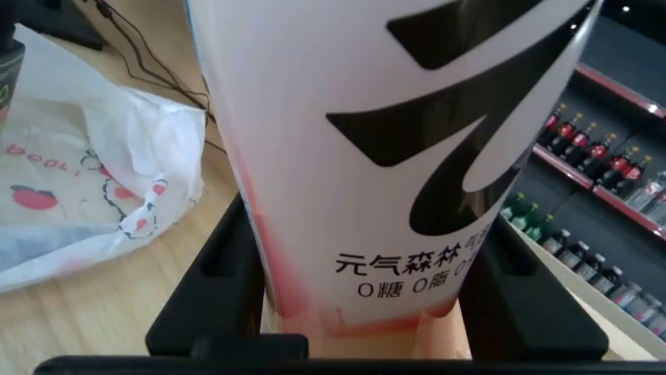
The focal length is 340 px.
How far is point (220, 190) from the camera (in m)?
0.461
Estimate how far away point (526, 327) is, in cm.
6.6
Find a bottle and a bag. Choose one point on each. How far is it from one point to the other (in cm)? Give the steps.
Bottle: at (572, 155), depth ≈ 159.1 cm
Bag: at (102, 141), depth ≈ 37.8 cm
Offset across the image ≈ 138.1 cm
Depth offset = 159.1 - 37.8 = 121.3 cm
Total distance = √(offset across the image² + depth offset²) = √(138.1² + 121.3²) = 183.8 cm
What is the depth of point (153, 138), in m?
0.379
